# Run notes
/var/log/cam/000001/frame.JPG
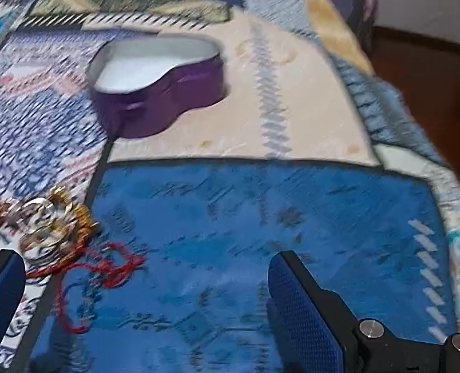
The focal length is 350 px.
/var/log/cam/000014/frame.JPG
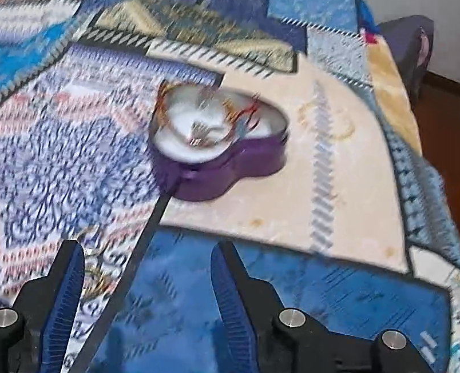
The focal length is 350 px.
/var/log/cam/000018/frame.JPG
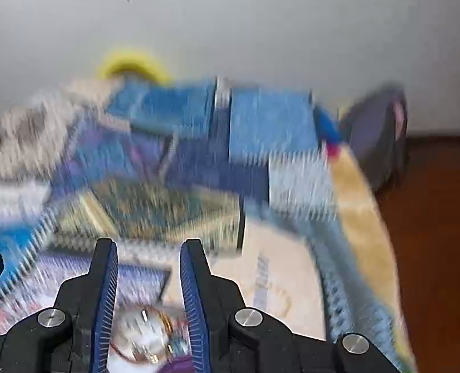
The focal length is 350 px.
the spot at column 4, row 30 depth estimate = 50.6 inches.
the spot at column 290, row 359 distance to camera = 2.8 inches.
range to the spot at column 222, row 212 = 18.5 inches.
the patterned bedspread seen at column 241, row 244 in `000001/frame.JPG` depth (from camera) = 6.4 inches.
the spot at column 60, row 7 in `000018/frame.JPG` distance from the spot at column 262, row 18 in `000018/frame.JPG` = 34.5 inches.
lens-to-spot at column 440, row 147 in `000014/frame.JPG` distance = 53.7 inches.
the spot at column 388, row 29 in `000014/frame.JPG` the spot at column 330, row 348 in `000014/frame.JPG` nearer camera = The spot at column 330, row 348 in `000014/frame.JPG`.
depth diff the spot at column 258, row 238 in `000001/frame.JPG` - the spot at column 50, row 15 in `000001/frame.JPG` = -6.7 inches.
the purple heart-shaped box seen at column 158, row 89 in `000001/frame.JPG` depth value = 8.2 inches.
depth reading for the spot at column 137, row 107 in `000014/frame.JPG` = 11.9 inches.
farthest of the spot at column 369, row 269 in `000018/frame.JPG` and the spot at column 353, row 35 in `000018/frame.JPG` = The spot at column 353, row 35 in `000018/frame.JPG`.
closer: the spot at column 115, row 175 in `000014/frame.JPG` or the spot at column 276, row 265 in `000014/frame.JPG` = The spot at column 276, row 265 in `000014/frame.JPG`.
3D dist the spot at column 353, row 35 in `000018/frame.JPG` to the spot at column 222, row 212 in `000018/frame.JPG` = 50.9 inches.
